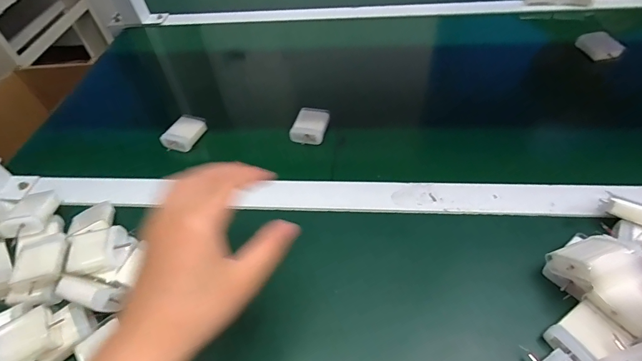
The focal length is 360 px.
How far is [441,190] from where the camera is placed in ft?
1.327

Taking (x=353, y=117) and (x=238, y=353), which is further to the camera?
(x=353, y=117)

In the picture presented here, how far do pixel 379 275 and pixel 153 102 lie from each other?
0.672 meters

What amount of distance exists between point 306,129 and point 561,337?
33.6 cm

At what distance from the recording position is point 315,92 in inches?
67.08

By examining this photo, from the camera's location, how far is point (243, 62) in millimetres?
1806

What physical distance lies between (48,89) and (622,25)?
1.574 m

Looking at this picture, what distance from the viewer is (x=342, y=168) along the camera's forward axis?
183.4 centimetres

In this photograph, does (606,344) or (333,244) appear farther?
(333,244)

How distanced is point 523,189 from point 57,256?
481mm

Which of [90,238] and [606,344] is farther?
[90,238]

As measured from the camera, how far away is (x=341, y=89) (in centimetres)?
163.6

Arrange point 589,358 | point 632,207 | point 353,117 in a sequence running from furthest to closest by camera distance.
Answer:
1. point 353,117
2. point 632,207
3. point 589,358

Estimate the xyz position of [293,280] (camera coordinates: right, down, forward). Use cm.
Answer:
(-3.1, 11.0, 40.0)

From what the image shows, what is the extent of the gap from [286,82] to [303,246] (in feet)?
4.844

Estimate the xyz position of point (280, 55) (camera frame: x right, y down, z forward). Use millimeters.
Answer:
(-191, -580, 1699)

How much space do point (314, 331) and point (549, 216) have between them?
26.9 cm

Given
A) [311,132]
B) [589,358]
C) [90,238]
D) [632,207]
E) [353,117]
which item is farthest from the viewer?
[353,117]

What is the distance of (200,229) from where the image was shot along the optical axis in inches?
8.82

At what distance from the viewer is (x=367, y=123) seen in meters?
1.662

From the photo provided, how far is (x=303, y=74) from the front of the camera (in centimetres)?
169.2

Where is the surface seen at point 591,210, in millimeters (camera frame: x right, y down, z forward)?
(276, 30, 373)

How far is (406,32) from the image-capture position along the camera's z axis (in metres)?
1.319
